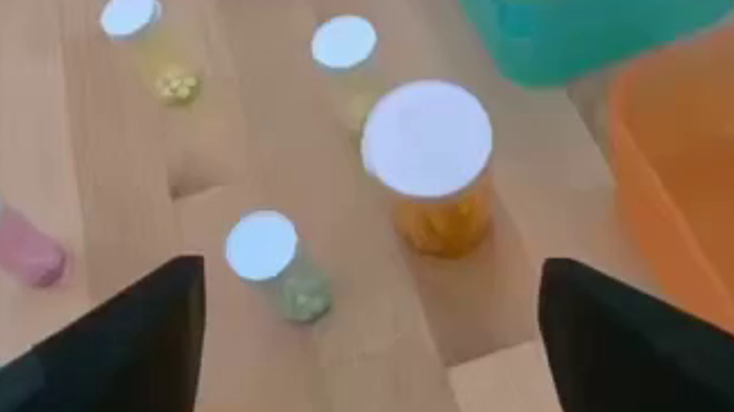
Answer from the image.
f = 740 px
Projected onto the approach axis, the distance from the fingertips to the white round bottle cap at (x=345, y=37) comes to 194mm.
